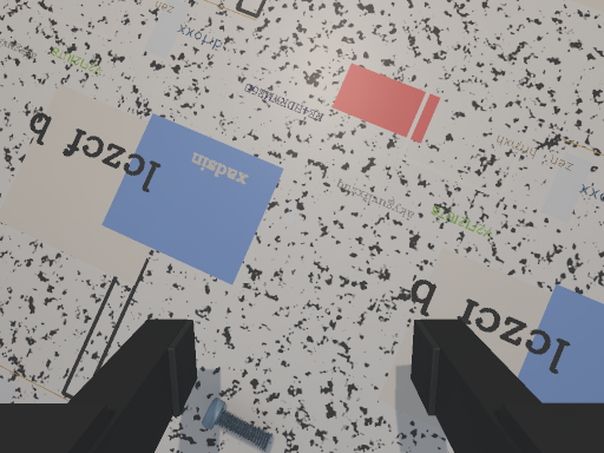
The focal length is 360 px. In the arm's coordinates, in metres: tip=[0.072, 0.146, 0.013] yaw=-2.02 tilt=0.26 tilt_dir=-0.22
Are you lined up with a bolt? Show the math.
Bolt: pixel (235, 425)
Where the gripper would land: (309, 323)
Offset right in the picture ~ -0.031 m
Offset up in the picture ~ -0.043 m
Picture right, in the arm's axes = (cos(yaw), sin(yaw)) = (cos(-2.02), sin(-2.02)) = (-0.434, -0.901)
Picture up, in the arm's axes = (-sin(yaw), cos(yaw)) = (0.901, -0.434)
Move = offset right * picture right + offset up * picture up = -0.031 * (-0.434, -0.901) + (-0.043) * (0.901, -0.434) = (-0.025, 0.047) m
Target = tip + move = (0.072, 0.146) + (-0.025, 0.047) = (0.047, 0.193) m
Length of the move = sqrt((-0.025)**2 + 0.047**2) = 0.053 m
Lined up (within 0.02 m)? 0.053 >= 0.02, so no
